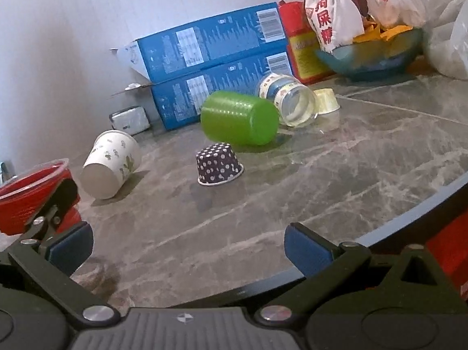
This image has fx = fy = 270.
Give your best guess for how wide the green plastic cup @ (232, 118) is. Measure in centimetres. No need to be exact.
6 cm or so.
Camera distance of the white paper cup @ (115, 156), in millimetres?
Somewhere near 344 mm.
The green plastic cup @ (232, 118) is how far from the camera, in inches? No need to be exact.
Estimated at 13 in.
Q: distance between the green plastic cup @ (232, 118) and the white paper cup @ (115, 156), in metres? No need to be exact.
0.16 m or so.
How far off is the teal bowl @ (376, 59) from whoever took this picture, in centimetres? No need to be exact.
That's 38 cm.
